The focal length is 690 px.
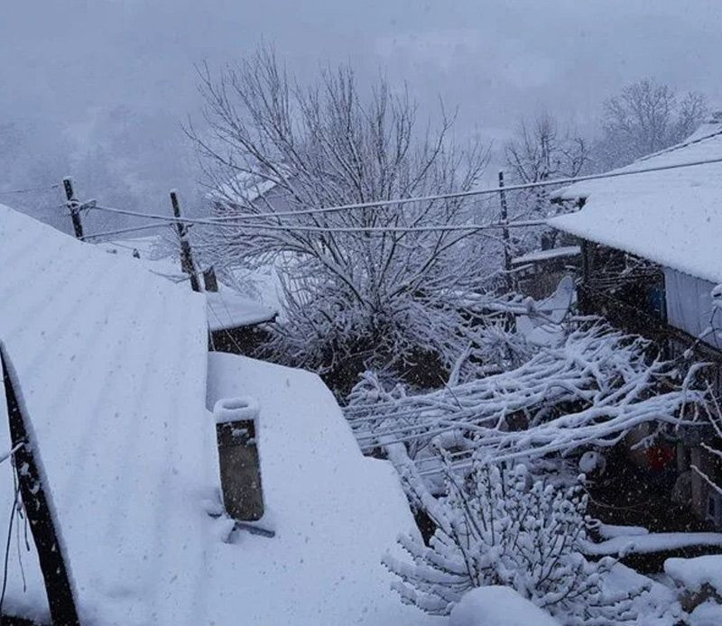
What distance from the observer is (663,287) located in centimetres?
1173

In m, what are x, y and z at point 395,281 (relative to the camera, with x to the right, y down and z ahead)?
(0.77, -0.69, 15.14)

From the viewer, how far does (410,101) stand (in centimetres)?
1495

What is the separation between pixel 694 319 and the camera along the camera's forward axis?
9711 millimetres

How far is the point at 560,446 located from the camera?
836 cm

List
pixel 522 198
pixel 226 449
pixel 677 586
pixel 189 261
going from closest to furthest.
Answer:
1. pixel 226 449
2. pixel 677 586
3. pixel 189 261
4. pixel 522 198

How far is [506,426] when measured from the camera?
12.2 m

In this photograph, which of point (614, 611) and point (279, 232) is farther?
point (279, 232)

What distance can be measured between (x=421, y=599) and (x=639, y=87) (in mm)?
62746

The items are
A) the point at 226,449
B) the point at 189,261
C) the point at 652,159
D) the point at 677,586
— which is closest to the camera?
the point at 226,449

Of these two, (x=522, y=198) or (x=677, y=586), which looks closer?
(x=677, y=586)

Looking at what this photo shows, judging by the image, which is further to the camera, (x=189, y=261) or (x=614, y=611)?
(x=189, y=261)

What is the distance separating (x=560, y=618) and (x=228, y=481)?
2.42 metres

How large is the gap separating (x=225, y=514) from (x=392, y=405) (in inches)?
211

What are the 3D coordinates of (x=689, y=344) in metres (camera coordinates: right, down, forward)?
(4.70, 0.44, 9.81)

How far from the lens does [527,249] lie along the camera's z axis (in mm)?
36875

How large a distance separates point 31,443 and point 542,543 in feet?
11.1

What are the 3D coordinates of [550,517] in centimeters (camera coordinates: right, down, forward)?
(137, 148, 497)

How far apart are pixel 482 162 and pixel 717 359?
7.28 metres

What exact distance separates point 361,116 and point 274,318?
472 cm

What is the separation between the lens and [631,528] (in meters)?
10.8

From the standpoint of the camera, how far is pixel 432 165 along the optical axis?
15.6 meters

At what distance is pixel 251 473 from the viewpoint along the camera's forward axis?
4430mm
